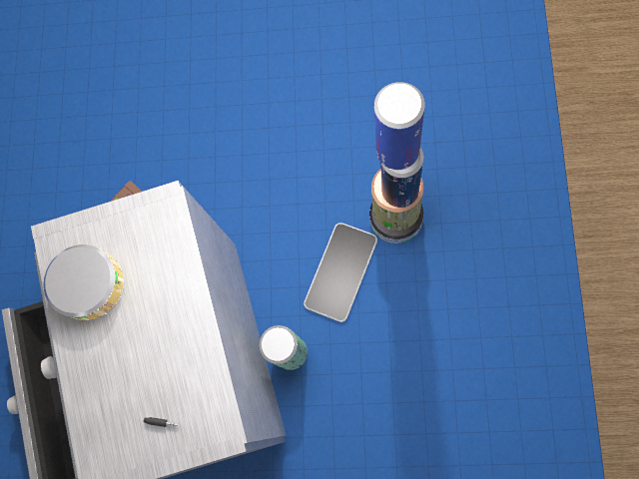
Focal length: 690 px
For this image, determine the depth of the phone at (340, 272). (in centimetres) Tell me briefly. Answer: 110 centimeters or so.
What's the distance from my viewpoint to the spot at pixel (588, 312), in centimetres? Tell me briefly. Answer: About 194 centimeters.
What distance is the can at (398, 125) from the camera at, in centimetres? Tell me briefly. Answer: Estimated at 72 centimeters.
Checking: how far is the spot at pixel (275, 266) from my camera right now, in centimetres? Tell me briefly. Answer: I'd estimate 112 centimeters.
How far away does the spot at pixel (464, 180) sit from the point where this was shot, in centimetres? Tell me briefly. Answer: Looks like 113 centimeters.
